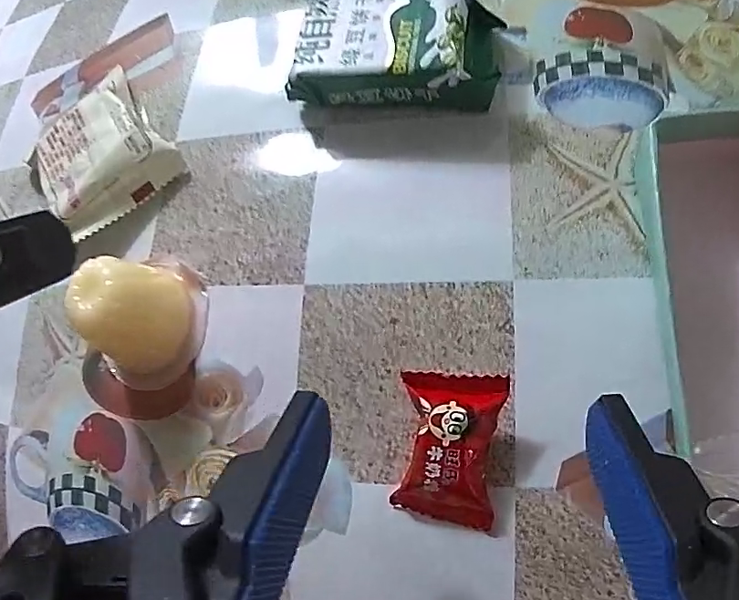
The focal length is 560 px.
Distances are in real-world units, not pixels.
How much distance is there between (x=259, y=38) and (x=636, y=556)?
0.230m

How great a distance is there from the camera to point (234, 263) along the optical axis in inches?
7.52

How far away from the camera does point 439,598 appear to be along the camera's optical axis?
144 millimetres

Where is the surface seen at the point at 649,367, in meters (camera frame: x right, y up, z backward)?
(0.080, -0.021, -0.147)

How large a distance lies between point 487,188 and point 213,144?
0.109m

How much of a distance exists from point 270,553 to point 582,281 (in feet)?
0.397

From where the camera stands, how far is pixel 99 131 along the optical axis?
8.03 inches

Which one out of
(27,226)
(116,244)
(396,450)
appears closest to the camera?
(27,226)

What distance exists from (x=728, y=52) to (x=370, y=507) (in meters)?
0.207

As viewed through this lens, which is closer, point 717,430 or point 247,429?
point 717,430

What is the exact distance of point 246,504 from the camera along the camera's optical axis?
0.083m

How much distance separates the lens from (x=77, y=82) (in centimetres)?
24.8

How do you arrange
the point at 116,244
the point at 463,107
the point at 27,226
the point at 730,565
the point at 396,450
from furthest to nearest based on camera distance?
the point at 116,244 → the point at 463,107 → the point at 396,450 → the point at 27,226 → the point at 730,565

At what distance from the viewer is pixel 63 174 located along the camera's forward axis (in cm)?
20.4

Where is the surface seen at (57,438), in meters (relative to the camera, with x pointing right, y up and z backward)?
(-0.123, -0.055, -0.190)

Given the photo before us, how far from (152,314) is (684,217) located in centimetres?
16.9

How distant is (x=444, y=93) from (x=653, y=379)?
0.372 feet

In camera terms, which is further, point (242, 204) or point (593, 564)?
point (242, 204)

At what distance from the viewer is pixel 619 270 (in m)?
0.157

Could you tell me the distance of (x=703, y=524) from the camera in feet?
0.223

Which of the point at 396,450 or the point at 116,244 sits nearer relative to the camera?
the point at 396,450

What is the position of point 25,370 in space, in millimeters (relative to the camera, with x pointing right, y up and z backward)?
(-146, -32, -204)

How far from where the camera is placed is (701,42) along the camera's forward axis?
0.561ft
